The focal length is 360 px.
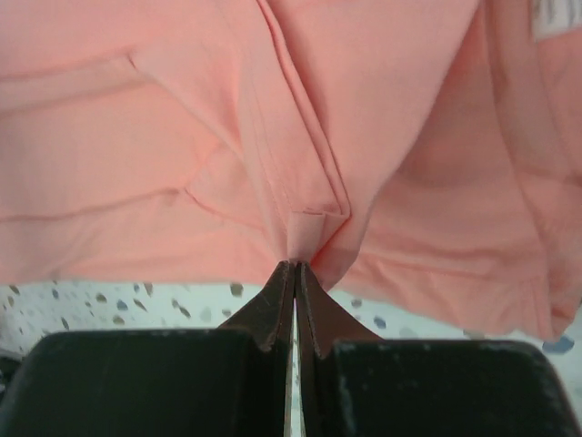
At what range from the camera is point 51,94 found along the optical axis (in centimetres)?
29.9

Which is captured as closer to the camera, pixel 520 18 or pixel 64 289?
pixel 520 18

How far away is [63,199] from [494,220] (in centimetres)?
37.6

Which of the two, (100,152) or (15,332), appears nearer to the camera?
(100,152)

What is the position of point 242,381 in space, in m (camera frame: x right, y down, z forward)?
(-0.005, 0.015, 0.034)

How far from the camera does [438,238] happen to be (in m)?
0.202

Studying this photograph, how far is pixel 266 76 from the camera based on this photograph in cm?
19.0

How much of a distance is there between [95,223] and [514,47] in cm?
35.6

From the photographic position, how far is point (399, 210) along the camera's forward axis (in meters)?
0.208

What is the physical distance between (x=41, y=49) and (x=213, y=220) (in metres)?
0.199

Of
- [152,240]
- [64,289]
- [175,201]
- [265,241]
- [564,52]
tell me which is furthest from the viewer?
[64,289]

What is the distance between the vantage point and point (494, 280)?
0.198 metres

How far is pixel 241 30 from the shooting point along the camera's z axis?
19.8cm

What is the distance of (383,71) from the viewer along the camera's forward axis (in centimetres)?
17.2

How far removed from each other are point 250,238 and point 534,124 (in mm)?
184

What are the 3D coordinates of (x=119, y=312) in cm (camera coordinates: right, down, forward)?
(-19.5, 9.6, 38.7)

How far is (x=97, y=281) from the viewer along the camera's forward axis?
0.382 m

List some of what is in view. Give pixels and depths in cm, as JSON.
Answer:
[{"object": "white label", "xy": [555, 18], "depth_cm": 15.2}]
